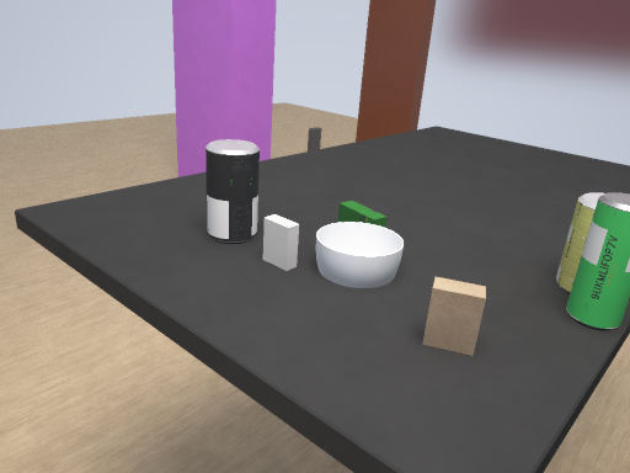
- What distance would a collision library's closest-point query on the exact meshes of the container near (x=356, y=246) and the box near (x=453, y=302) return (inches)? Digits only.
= 4
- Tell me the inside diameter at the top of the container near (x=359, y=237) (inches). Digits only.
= 4
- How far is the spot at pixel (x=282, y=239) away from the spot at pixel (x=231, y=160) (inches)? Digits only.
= 5
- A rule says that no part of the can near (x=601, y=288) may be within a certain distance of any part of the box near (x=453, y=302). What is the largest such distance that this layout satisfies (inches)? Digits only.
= 5
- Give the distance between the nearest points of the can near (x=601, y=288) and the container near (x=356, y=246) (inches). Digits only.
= 7
